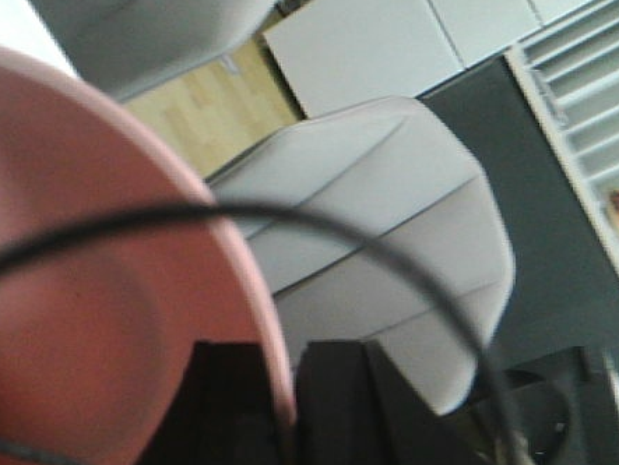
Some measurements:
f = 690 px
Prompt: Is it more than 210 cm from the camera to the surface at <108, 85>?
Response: no

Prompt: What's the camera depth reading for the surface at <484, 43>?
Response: approximately 285.5 cm

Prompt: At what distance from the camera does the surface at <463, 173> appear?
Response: approximately 106.5 cm

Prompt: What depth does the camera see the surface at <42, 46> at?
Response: approximately 52.6 cm

